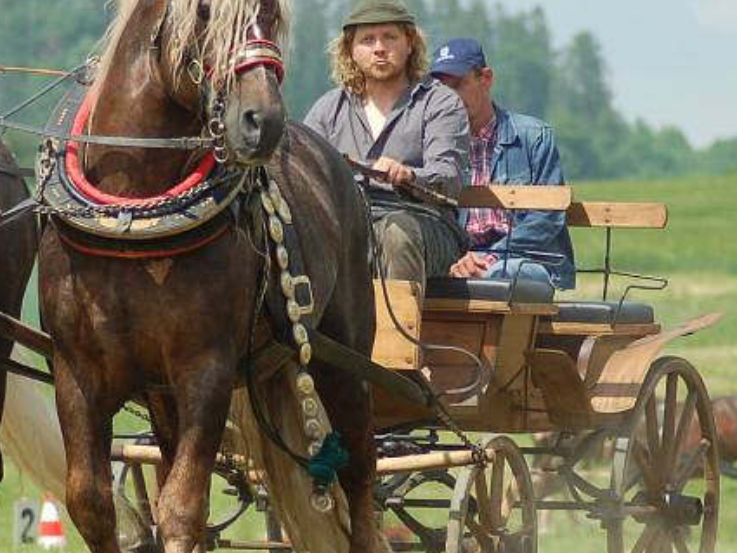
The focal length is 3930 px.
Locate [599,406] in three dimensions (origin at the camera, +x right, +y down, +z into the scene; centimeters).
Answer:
(93, 52, 1586)

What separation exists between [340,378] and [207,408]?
7.66 feet

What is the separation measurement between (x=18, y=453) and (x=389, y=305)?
2.73 m

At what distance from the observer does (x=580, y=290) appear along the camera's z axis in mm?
76417

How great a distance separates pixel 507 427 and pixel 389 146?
1394 millimetres

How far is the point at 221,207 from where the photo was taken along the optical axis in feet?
38.7

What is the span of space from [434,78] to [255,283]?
13.4 ft

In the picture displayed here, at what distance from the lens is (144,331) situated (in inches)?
467

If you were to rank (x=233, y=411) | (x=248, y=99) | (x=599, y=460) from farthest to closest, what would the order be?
(x=599, y=460), (x=233, y=411), (x=248, y=99)

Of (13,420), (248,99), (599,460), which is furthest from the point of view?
(599,460)

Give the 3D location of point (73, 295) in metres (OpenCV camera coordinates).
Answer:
(-0.90, 0.06, 11.99)

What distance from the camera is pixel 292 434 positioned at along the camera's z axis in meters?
13.6

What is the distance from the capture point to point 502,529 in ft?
52.7

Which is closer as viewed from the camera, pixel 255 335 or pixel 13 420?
pixel 255 335

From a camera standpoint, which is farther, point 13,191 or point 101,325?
point 13,191

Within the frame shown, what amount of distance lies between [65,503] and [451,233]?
2.64 m

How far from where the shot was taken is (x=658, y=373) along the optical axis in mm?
16366

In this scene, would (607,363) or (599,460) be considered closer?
(607,363)

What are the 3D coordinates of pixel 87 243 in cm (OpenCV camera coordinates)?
(-85, -10, 1186)

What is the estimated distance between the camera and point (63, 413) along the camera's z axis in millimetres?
12128

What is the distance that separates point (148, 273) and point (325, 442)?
1.68m

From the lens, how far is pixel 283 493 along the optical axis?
13.8 metres

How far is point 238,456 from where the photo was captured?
15.8 meters
